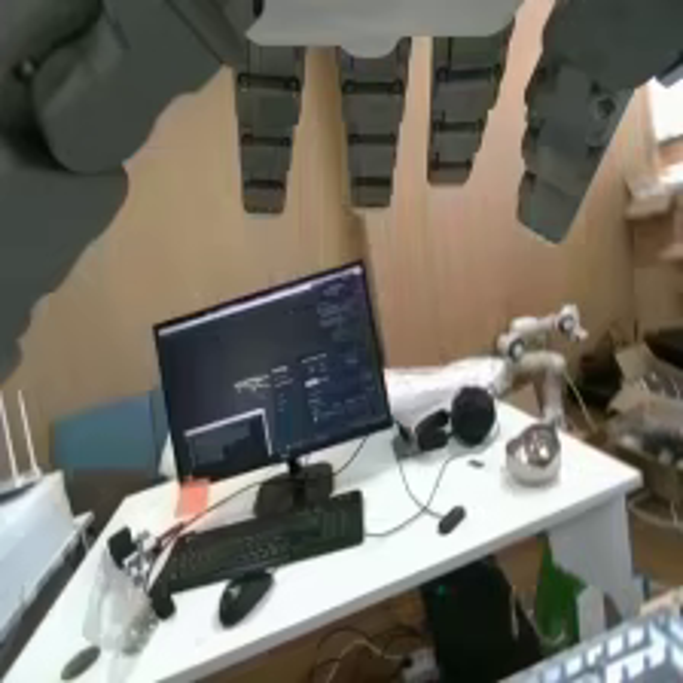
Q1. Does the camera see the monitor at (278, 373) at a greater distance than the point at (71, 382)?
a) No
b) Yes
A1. a

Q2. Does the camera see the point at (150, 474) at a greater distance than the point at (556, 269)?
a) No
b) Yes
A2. a

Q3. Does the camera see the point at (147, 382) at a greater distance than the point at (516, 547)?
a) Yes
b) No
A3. a

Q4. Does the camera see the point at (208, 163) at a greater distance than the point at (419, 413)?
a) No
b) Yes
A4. b

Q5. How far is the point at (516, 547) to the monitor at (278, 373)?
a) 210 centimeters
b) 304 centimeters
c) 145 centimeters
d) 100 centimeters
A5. c

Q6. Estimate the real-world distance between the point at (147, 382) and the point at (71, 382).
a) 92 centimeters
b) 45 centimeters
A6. b

